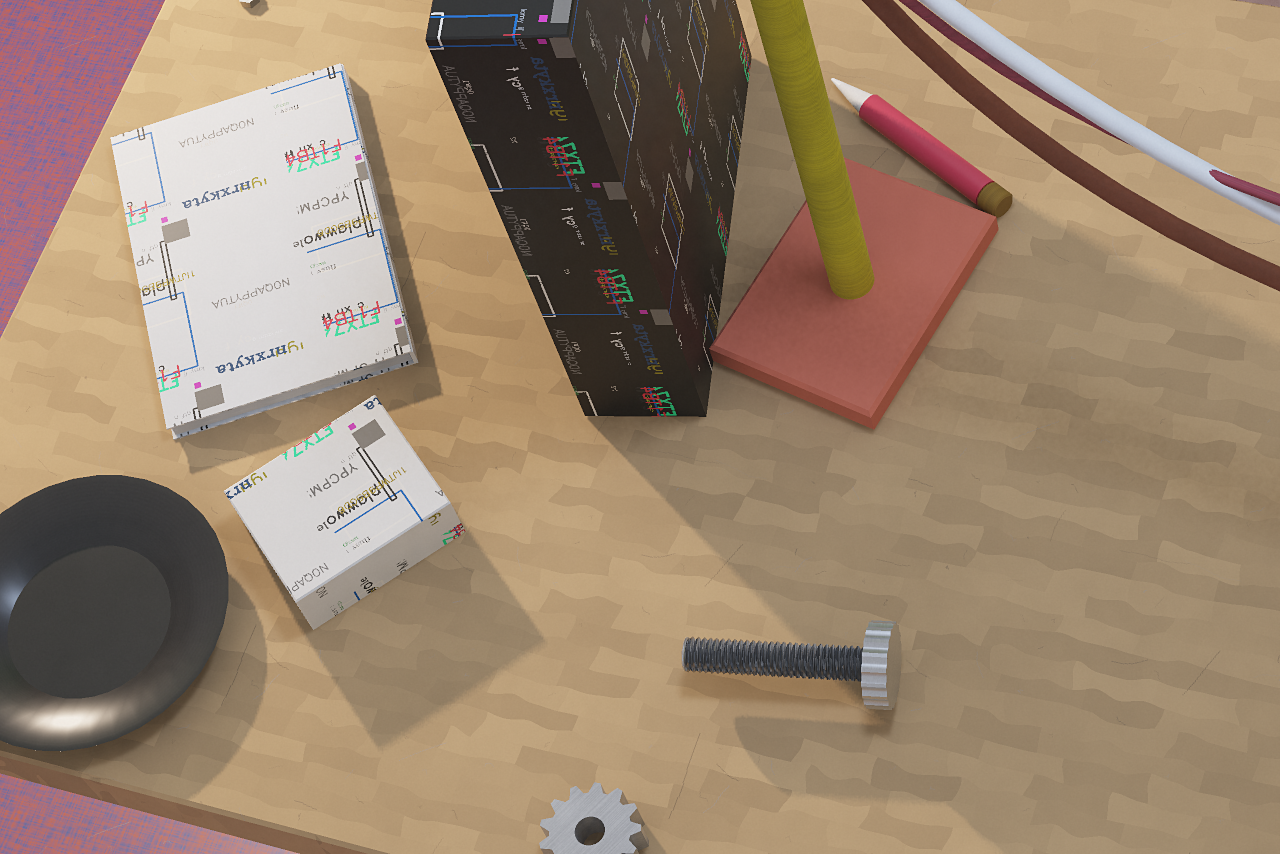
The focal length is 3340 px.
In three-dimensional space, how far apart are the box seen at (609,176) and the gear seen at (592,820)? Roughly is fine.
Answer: 0.3 m
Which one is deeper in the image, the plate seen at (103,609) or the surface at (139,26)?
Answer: The surface at (139,26)
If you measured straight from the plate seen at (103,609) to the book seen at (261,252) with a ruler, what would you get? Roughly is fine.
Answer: 0.2 m
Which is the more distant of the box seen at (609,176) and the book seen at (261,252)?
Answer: The book
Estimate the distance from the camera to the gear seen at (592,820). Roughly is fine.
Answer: 1.4 m
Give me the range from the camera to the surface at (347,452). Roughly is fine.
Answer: 1.5 m
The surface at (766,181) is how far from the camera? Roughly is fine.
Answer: 1.6 m
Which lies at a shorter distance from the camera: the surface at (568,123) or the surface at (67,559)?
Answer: The surface at (568,123)
